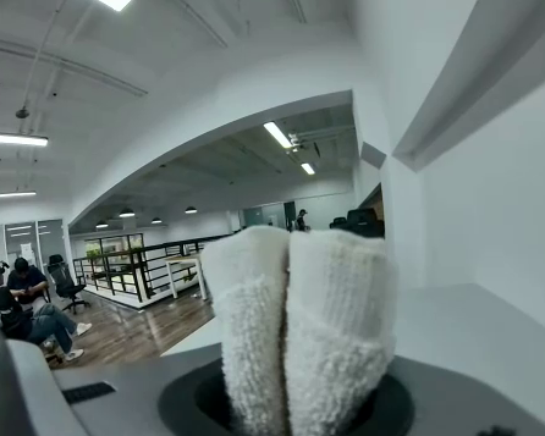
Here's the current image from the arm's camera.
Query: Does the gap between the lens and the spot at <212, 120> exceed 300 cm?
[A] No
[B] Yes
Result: A
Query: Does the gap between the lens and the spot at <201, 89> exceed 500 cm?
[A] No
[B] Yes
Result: A
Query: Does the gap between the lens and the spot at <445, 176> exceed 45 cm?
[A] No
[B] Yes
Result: B
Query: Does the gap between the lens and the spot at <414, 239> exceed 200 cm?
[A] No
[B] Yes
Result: A
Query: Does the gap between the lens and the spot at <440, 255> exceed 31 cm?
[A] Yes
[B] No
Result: A
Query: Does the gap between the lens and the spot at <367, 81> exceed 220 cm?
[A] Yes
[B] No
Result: B
